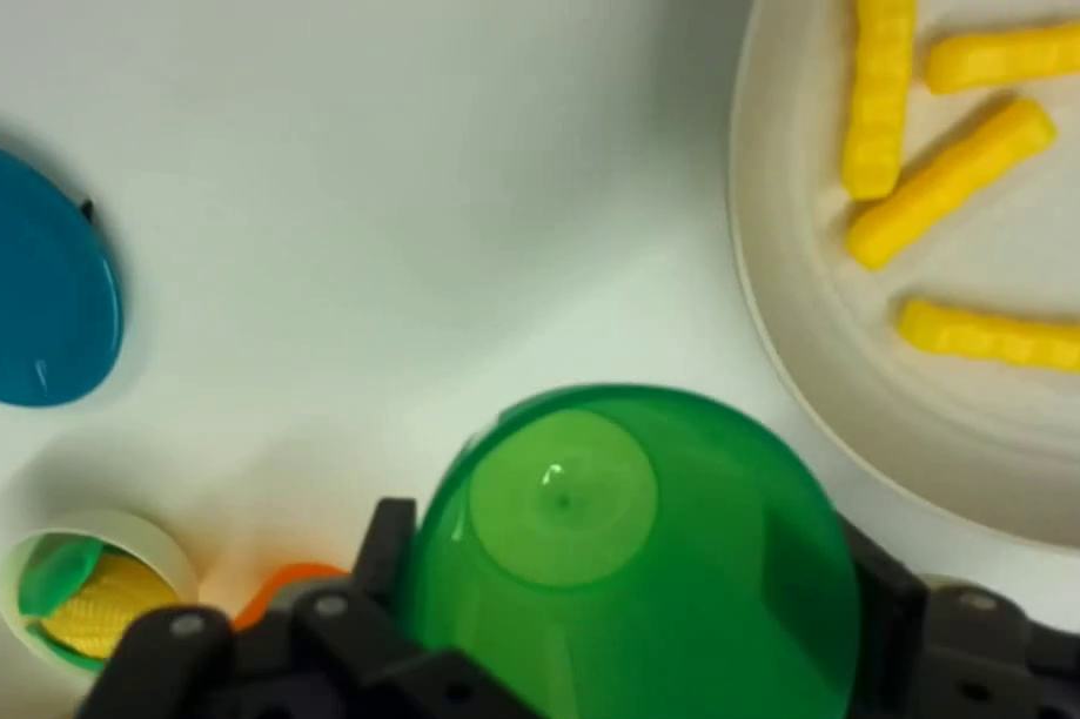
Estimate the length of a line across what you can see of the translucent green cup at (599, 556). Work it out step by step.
True size: about 6.9 cm
Endpoints: (412, 553), (849, 561)
Size in pixels = sqrt((849 - 412)^2 + (561 - 553)^2) = 437 px
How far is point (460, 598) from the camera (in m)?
0.158
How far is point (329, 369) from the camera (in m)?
0.301
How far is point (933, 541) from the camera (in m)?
0.293
